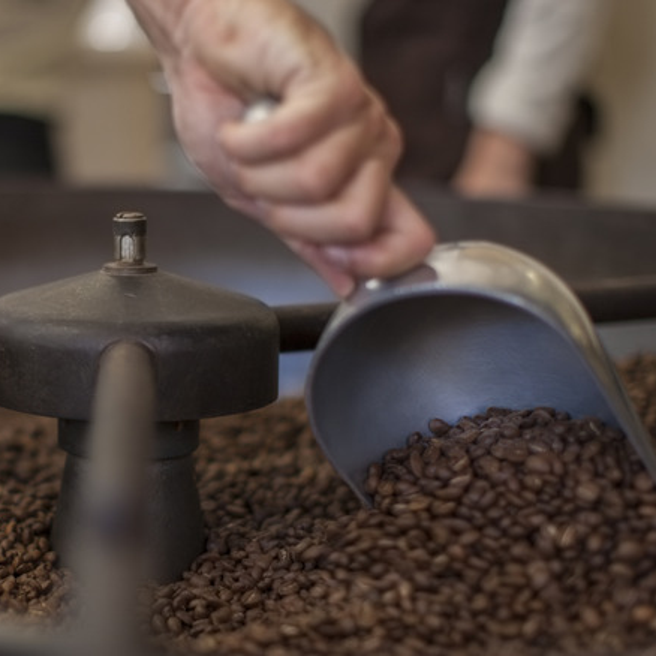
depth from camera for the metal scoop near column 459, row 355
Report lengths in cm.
The depth is 85.3cm.
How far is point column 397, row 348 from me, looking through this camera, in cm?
Close to 85.9cm.
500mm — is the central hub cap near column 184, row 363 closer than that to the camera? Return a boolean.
false
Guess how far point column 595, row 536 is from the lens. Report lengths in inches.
Approximately 29.7in.
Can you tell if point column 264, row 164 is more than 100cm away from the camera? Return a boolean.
false
